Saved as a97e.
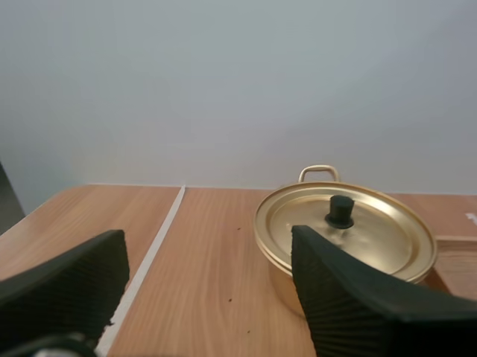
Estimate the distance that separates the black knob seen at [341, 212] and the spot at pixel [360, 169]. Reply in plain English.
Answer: The distance is about 9.3 inches.
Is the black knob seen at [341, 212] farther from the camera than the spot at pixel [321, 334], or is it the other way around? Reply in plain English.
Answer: The black knob seen at [341, 212] sits farther back.
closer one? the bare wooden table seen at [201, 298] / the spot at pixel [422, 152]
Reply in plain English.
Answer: The bare wooden table seen at [201, 298], by the look of it.
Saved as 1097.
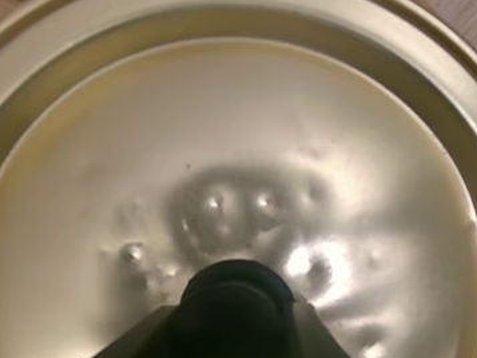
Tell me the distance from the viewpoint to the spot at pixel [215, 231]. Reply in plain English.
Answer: The camera is 5.9 inches from the spot at pixel [215, 231].
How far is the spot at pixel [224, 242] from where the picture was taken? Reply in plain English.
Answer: The camera is 5.9 inches from the spot at pixel [224, 242].
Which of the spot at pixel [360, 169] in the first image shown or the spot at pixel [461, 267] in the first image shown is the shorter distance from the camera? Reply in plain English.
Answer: The spot at pixel [461, 267] in the first image shown is in front.
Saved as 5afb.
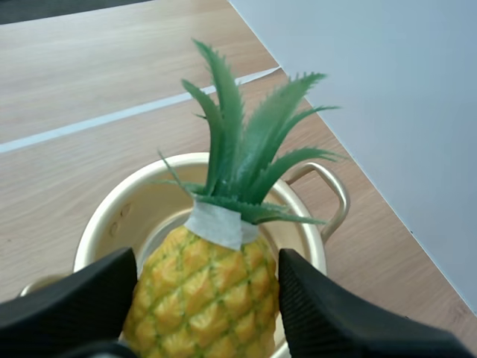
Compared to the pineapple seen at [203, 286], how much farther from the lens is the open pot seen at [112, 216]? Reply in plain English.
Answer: by 4.4 inches
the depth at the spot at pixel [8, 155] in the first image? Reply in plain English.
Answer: Looks like 20.3 inches.
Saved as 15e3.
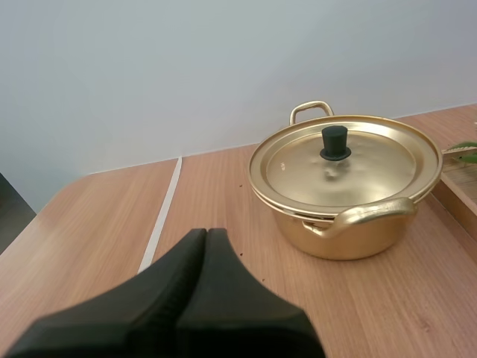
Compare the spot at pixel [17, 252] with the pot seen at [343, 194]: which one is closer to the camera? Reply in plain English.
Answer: It looks like the pot seen at [343, 194] is nearer.
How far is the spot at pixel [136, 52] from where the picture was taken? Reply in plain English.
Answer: About 16.2 inches from the camera.
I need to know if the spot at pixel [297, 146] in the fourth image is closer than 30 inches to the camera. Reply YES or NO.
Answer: YES
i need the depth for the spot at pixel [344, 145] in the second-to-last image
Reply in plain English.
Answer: 13.4 inches, roughly.
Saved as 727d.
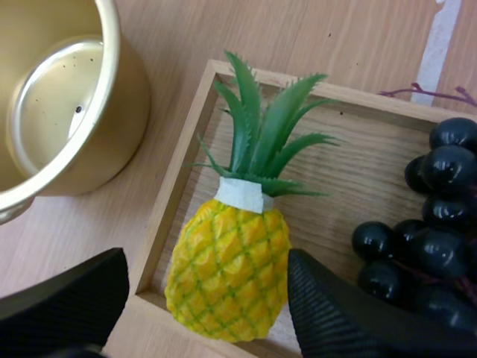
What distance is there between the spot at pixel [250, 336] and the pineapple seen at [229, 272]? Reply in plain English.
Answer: Just about 1.3 inches.
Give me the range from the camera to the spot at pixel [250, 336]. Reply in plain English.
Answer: Looks like 5.0 inches.
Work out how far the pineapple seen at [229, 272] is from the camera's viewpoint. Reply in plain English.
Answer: Estimated at 4.7 inches.
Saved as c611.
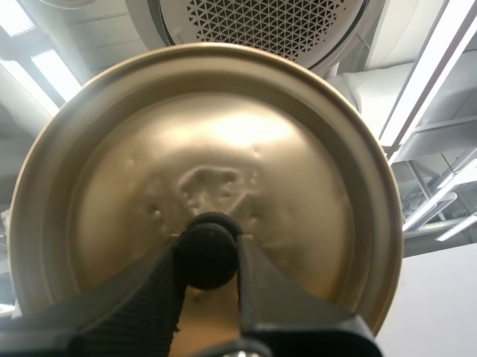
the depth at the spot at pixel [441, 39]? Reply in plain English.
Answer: It's roughly 61.1 inches from the lens.
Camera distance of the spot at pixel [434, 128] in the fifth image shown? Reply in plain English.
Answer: Around 5.4 inches.
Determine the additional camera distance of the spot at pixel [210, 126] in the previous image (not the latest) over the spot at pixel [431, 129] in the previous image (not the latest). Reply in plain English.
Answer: The gap is 1.5 inches.
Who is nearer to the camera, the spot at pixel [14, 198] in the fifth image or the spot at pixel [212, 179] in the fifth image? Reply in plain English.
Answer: The nearer one is the spot at pixel [14, 198] in the fifth image.
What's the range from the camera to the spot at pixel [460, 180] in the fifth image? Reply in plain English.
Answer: Around 4.7 inches.
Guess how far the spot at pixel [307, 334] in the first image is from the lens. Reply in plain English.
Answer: I'd say 10.2 inches.
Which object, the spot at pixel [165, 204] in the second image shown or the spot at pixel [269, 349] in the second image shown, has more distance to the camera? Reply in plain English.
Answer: I think the spot at pixel [165, 204] in the second image shown.
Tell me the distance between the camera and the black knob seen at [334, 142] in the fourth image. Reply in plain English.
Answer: It's 10.1 inches away.
